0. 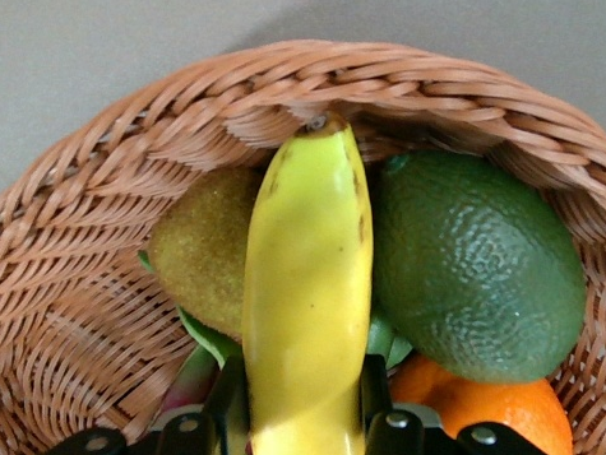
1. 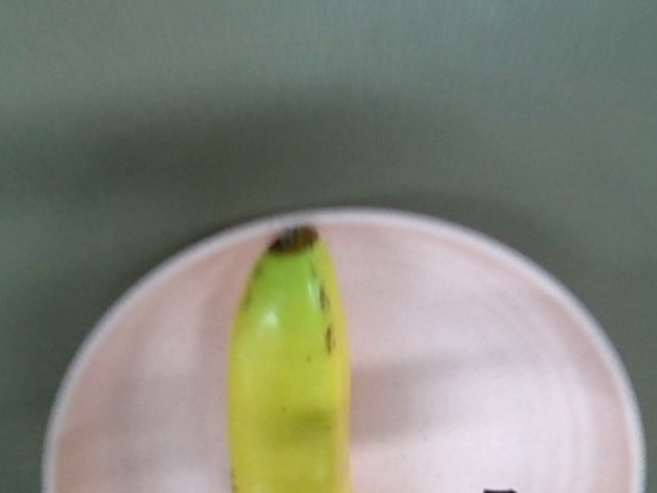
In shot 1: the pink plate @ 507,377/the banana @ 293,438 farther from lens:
The pink plate.
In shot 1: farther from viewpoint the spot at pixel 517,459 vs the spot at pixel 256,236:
The spot at pixel 517,459.
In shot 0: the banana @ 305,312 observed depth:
13.2 cm.
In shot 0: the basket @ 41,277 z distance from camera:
20.1 cm.
